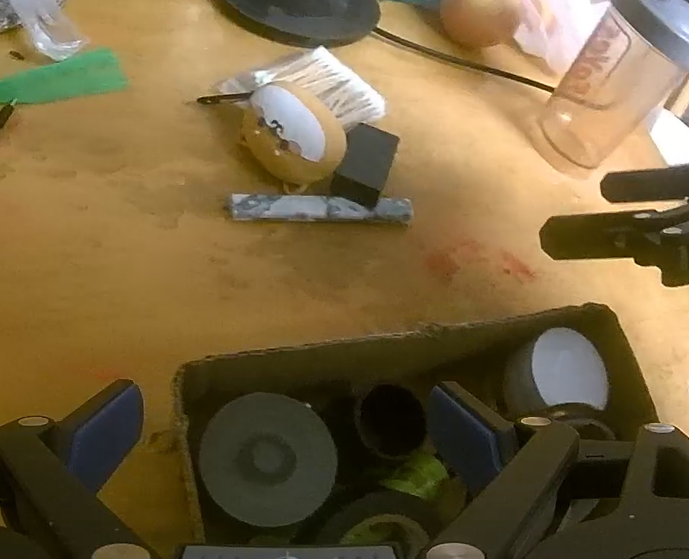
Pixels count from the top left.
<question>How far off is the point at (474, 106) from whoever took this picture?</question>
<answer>~0.469 m</answer>
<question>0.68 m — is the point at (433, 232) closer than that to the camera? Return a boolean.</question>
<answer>true</answer>
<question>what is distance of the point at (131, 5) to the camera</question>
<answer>~0.402 m</answer>
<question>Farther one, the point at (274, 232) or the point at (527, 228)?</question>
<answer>the point at (527, 228)</answer>
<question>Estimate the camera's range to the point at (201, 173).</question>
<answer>~0.339 m</answer>
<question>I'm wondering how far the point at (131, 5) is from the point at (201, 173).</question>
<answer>~0.192 m</answer>
